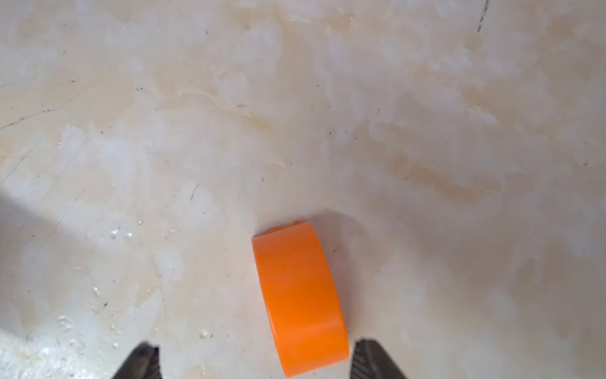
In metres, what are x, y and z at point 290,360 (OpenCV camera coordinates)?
(-0.007, 0.072, 0.194)

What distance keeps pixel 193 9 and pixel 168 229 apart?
0.119 m

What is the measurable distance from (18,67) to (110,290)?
12.9cm

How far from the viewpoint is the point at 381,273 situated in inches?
8.98

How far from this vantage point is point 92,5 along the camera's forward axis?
212 millimetres

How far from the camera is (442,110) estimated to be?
236 millimetres

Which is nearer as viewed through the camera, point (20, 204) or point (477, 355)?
point (20, 204)

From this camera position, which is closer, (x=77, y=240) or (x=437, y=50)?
(x=77, y=240)

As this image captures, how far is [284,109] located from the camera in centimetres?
22.5

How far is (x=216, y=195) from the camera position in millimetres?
218

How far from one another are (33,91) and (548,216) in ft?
0.965

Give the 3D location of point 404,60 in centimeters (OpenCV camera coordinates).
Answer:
(5.7, -7.0, 23.5)

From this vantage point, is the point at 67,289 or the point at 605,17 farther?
the point at 605,17

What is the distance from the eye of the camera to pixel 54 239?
0.675ft

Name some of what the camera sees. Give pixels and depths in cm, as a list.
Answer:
- orange half-round dome brick (301, 298): 18.6 cm

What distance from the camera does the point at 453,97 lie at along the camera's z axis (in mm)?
238

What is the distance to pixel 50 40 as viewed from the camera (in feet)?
0.684

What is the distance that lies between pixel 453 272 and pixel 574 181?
0.083 m
